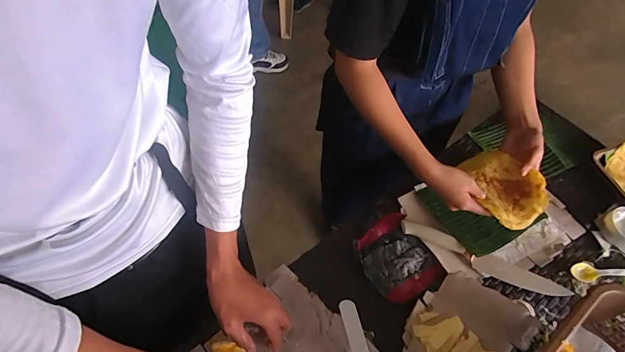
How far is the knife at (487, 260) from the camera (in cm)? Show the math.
Edge pixels: (401, 221), (569, 296)
Real size across the line of sight ≈ 31.7 cm
Apparent size = sqrt((569 - 401)^2 + (296 - 221)^2) = 184 px
Focal length ≈ 360 px
Distance from the camera = focal length * real size / apparent size = 360 * 31.7 / 184 = 62.0 cm
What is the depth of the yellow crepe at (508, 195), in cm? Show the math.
Edge pixels: (467, 159), (532, 223)
Real size across the line of sight ≈ 16.1 cm
Apparent size = sqrt((532 - 467)^2 + (223 - 159)^2) = 91 px
Distance from the camera = focal length * real size / apparent size = 360 * 16.1 / 91 = 63.7 cm
